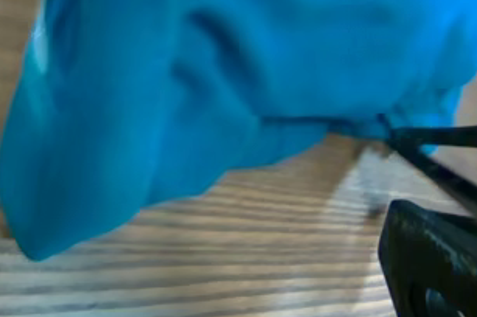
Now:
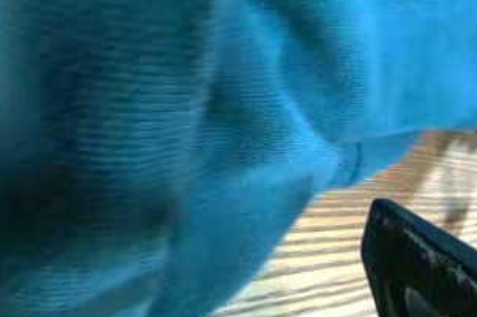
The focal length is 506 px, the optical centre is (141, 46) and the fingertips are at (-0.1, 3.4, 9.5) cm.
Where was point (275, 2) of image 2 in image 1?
[206, 26]
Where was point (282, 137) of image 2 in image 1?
[220, 104]
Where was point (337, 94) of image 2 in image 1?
[252, 83]
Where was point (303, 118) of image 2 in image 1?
[232, 95]
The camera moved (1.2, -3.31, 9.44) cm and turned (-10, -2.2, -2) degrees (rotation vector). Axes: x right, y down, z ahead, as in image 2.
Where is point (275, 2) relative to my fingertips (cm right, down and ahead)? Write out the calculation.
In image 1: (206, 26)
Lens distortion: small
Without the rotation = (206, 26) rotated by (10, 2.2, 2) degrees = (230, -62)
Disparity in y = -62 − 2 = -64 px
Pixels from centre = -62 − 46 = -108 px
Depth = (focal length × move down − pixels from centre × move ahead) / disparity = (506 × (-3.31) − (-108) × 9.44) / (-64) = (-1674.86 − (-1019.52)) / (-64) = -655.34 / (-64) = 10.2 cm
Right of the camera = (x − centre x) × depth / focal length = (275 − 141) × 10.2 / 506 = 2.7 cm
Down from the camera = (y − centre y) × depth / focal length = (2 − 46) × 10.2 / 506 = -0.9 cm
Offset = (right, down, depth) − fingertips = (2.7, -0.9, 10.2) − (-0.1, 3.4, 9.5) = (2.8, -4.3, 0.7) cm
If I closed now, would that point be between the fingertips? no
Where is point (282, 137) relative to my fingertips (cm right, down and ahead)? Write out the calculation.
In image 1: (220, 104)
Lens distortion: small
Without the rotation = (220, 104) rotated by (10, 2.2, 2) degrees = (239, 19)
Disparity in y = 19 − 137 = -118 px
Pixels from centre = 19 − 46 = -27 px
Depth = (focal length × move down − pixels from centre × move ahead) / disparity = (506 × (-3.31) − (-27) × 9.44) / (-118) = (-1674.86 − (-254.88)) / (-118) = -1419.98 / (-118) = 12.0 cm
Right of the camera = (x − centre x) × depth / focal length = (282 − 141) × 12.0 / 506 = 3.3 cm
Down from the camera = (y − centre y) × depth / focal length = (137 − 46) × 12.0 / 506 = 2.2 cm
Offset = (right, down, depth) − fingertips = (3.3, 2.2, 12.0) − (-0.1, 3.4, 9.5) = (3.4, -1.2, 2.5) cm
If I closed now, would that point be between the fingertips? no
